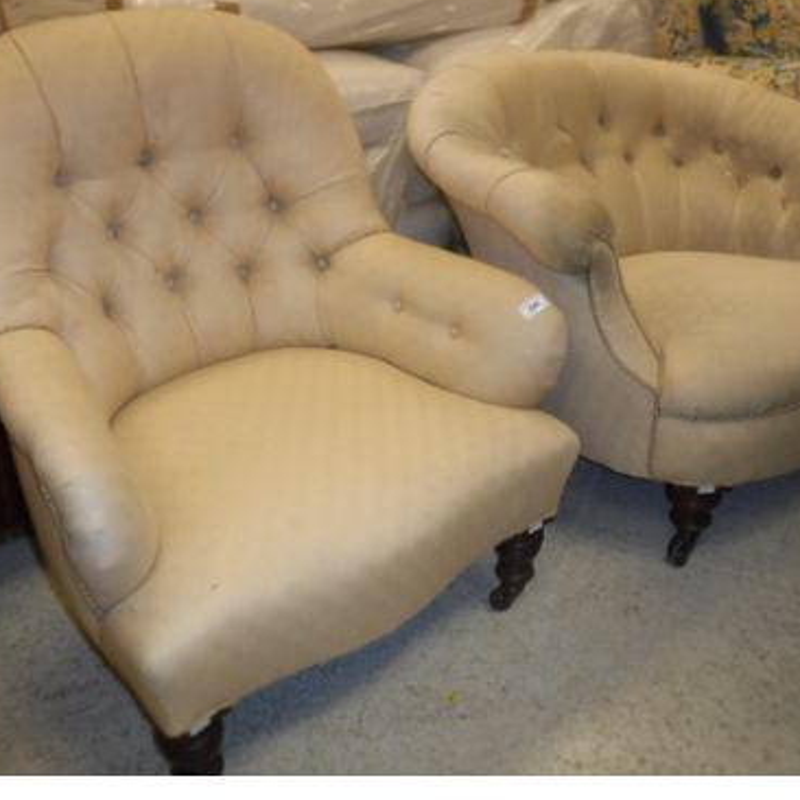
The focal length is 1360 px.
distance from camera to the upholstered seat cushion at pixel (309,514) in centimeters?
164 cm
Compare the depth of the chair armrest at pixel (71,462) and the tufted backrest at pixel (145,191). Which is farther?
The tufted backrest
